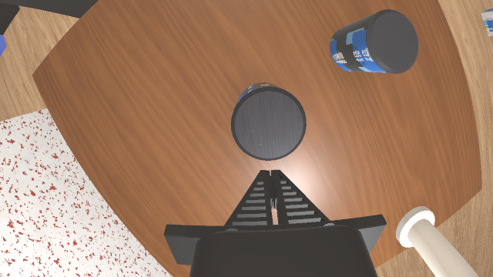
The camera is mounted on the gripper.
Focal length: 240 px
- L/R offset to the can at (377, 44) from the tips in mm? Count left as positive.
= -111
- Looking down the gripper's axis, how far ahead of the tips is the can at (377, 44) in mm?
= 112
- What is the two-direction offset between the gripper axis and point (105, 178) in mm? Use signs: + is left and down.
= [+257, +166]
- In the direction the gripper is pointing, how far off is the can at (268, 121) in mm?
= 105
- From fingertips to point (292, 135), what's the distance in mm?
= 111
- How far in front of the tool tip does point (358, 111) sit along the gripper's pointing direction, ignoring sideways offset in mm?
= 208
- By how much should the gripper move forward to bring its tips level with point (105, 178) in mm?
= 185
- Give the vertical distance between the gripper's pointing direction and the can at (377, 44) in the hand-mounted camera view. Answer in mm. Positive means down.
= -60
